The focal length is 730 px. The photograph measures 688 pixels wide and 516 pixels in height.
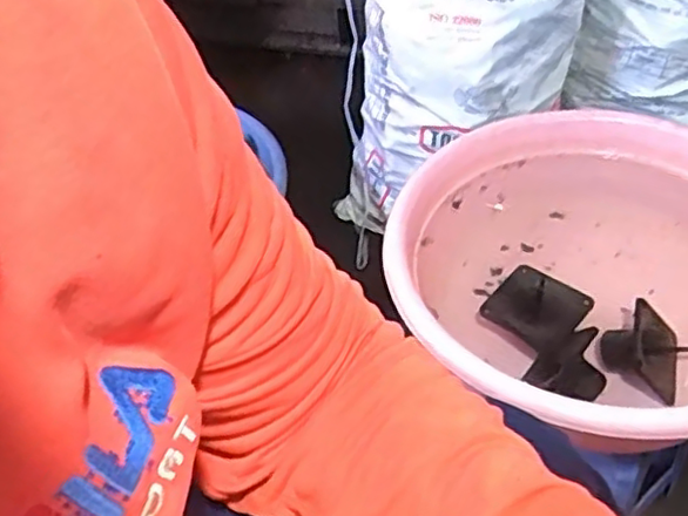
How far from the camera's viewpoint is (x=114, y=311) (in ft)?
0.710

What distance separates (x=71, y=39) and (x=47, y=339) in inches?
3.17

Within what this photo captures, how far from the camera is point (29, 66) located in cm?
18.2

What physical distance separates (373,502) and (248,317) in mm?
93

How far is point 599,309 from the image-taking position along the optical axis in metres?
0.778

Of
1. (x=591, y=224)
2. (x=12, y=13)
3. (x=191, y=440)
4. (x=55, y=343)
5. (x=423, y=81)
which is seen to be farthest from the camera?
(x=423, y=81)

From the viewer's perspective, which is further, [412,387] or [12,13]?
[412,387]

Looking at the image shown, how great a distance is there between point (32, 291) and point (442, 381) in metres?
0.188

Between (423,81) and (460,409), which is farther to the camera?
(423,81)

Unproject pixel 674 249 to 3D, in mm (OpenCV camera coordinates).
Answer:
(374, -10, 824)

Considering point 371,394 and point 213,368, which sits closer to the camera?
point 213,368

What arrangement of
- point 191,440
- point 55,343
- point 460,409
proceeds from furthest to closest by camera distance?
point 460,409 > point 191,440 > point 55,343

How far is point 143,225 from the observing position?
21.1 cm

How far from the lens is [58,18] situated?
0.621 ft

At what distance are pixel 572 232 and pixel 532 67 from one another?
0.505 m

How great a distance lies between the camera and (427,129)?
1.342 meters

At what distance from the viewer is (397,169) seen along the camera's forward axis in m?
1.429

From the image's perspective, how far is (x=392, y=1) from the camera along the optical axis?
4.048ft

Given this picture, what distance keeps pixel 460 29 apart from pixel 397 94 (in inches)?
6.85

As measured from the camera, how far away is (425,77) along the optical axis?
1.280m

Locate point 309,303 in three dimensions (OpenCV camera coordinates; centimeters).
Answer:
(-1.5, 1.9, 30.5)

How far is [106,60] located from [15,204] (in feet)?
0.154

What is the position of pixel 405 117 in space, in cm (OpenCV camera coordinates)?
(11.6, -26.4, 136.7)
